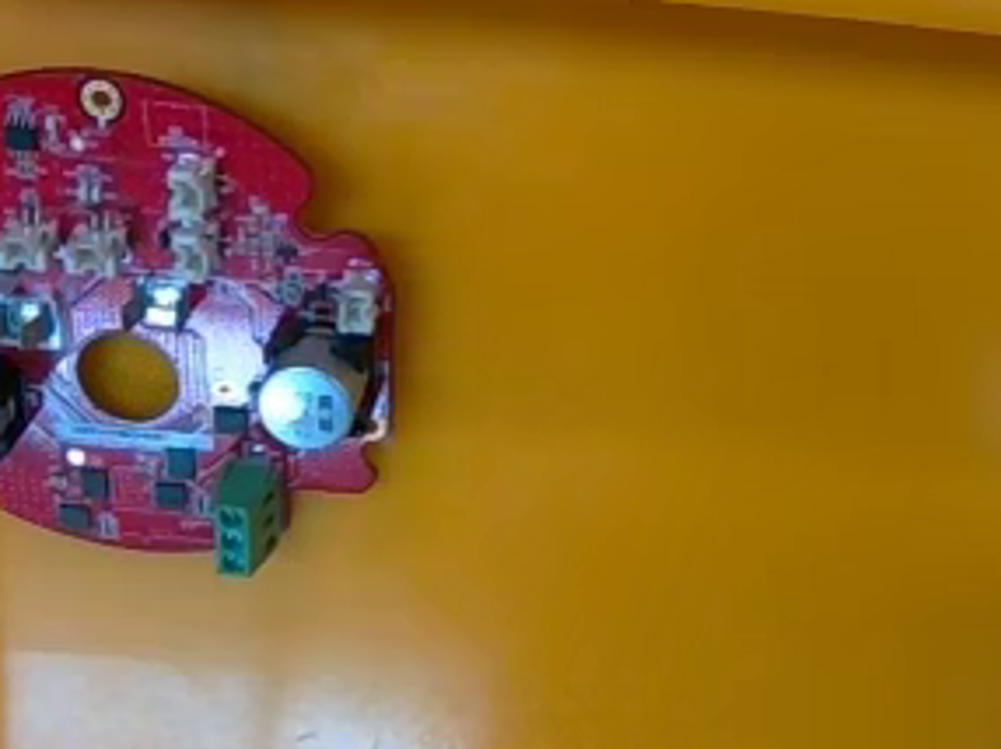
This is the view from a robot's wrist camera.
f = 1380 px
**Question:** Picture-wise, is the circuit board @ (x=22, y=229) up or down from the silver capacitor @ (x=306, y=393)?
**Answer:** up

**Question:** Please say whether the circuit board @ (x=22, y=229) appears left or right of the silver capacitor in the photo.
**Answer:** left

**Question:** Would the robot find the silver capacitor too wide for its fingers, which open to 4 cm?
**Answer:** no

